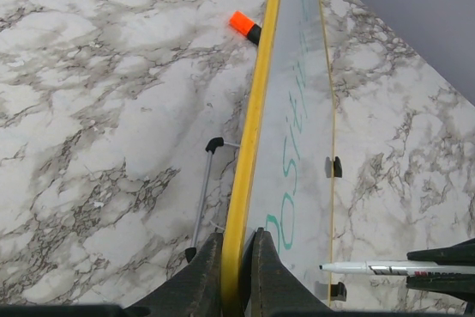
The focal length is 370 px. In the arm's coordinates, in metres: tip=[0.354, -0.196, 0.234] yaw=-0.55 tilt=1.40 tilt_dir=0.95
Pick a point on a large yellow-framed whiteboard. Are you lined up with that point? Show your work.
Large yellow-framed whiteboard: pixel (282, 191)
Where the gripper would land if lowered vertically: (239, 240)
Gap right in the picture ≈ 0.028 m
Gap up in the picture ≈ 0.037 m
Picture right, in the arm's axes = (cos(yaw), sin(yaw)) = (cos(-0.55), sin(-0.55)) = (0.853, -0.523)
Picture up, in the arm's axes = (-sin(yaw), cos(yaw)) = (0.523, 0.853)
Move = gap right × picture right + gap up × picture up = 0.028 × (0.853, -0.523) + 0.037 × (0.523, 0.853) = (0.043, 0.017) m
Goal = tip + move = (0.354, -0.196) + (0.043, 0.017) = (0.397, -0.179) m
Length of the move = √(0.043² + 0.017²) = 0.046 m
Lined up (within 0.02 m)? 0.046 ≥ 0.02, so no
